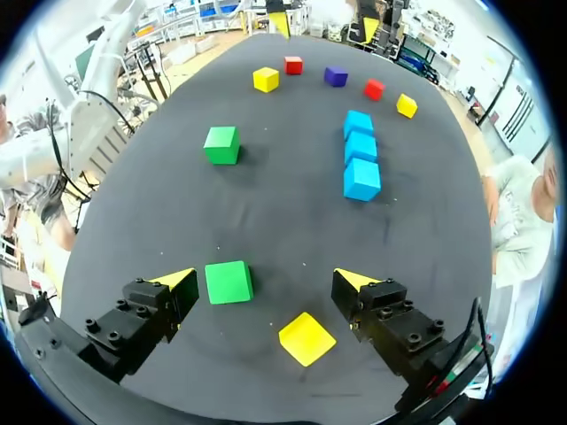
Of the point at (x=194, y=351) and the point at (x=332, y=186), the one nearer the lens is the point at (x=194, y=351).
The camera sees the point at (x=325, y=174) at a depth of 0.193 m.
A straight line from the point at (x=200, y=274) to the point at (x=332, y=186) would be 0.155 m long.
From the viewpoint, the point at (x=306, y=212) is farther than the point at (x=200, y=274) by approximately 0.024 m.
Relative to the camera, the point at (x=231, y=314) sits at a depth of 0.138 m.
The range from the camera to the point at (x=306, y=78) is 0.282 m.
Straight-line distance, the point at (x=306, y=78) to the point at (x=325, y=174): 0.221 m.
